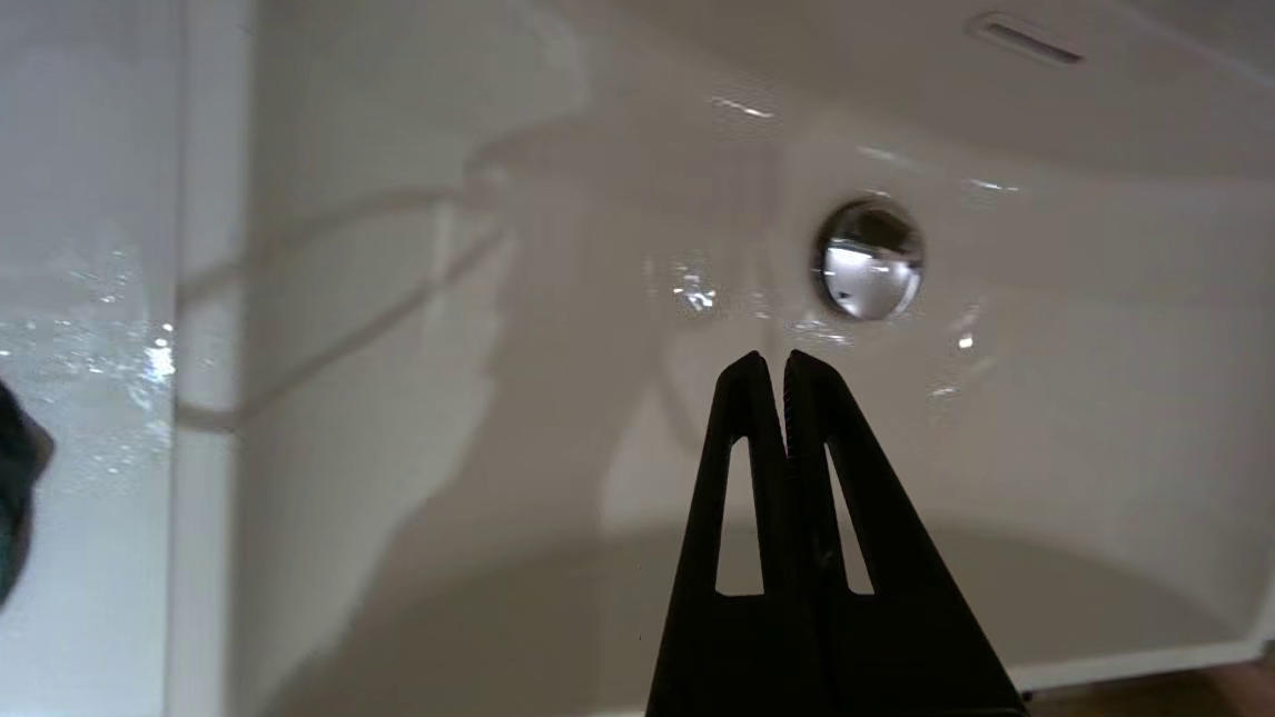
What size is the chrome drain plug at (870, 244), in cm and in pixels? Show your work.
Actual size ≈ 6.6 cm
Edges: (862, 322), (875, 199)
Apparent size = √((875 - 862)² + (322 - 199)²) = 124 px
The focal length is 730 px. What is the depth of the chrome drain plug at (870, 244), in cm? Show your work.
Depth = focal length × actual size / apparent size = 730 × 6.6 / 124 = 38.9 cm
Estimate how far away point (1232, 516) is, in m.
0.495
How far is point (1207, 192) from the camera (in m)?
0.459
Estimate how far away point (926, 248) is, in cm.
40.4
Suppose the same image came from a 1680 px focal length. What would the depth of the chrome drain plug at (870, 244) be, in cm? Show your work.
Depth = focal length × actual size / apparent size = 1680 × 6.6 / 124 = 89.4 cm
